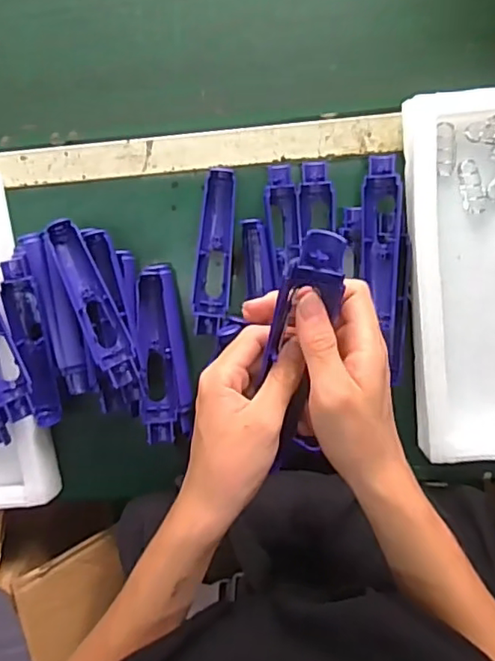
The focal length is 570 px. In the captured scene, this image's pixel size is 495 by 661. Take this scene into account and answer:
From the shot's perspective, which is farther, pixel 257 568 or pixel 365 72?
pixel 365 72

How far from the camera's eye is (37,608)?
2.141 ft

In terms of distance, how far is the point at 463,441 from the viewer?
58.6cm

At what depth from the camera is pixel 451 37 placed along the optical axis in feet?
1.830

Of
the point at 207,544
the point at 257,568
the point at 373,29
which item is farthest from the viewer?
the point at 373,29

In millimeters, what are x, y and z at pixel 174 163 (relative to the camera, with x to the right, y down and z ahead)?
(-79, -183, 595)

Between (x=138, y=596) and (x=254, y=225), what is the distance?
0.356 m

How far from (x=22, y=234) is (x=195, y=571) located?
0.406 metres

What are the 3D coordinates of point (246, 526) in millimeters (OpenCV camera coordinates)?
(-3, 155, 496)

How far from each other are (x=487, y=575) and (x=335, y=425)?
0.262 meters

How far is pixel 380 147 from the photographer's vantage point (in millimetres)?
585

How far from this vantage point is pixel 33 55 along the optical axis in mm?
577

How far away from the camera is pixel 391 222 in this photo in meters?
0.580

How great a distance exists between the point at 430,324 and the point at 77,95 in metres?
0.441

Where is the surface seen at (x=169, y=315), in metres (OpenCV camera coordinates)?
(-0.083, -0.020, 0.599)

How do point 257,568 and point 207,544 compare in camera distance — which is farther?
point 257,568

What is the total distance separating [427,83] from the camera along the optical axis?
1.882 feet

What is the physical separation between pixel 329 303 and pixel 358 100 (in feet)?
1.064

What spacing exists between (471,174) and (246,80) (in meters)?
0.251

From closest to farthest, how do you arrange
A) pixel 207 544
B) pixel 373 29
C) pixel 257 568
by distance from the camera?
pixel 207 544 < pixel 257 568 < pixel 373 29

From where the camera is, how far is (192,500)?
1.235ft

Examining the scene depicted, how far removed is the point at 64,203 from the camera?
606mm

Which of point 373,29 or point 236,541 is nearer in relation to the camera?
point 236,541
